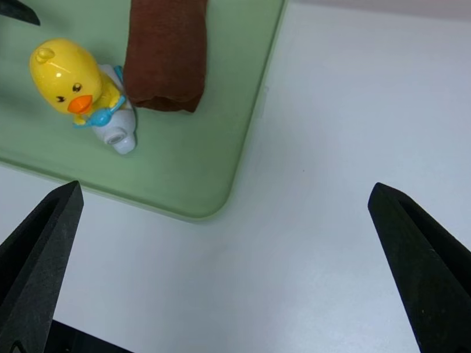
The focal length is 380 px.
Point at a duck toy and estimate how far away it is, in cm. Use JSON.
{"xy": [78, 85], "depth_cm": 29.4}
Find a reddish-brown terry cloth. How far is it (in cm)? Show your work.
Location: (166, 47)
Edge pixels: (126, 54), (205, 56)
Apparent span = √((205 − 126)² + (56 − 54)²) = 79 px
True span ≈ 7.1 cm
Depth = focal length × true span / apparent span = 380 × 7.1 / 79 = 34.2 cm
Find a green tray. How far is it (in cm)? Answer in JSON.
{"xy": [172, 176], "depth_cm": 37.5}
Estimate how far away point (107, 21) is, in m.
0.406
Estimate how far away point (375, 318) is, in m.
0.321
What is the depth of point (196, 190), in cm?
36.8
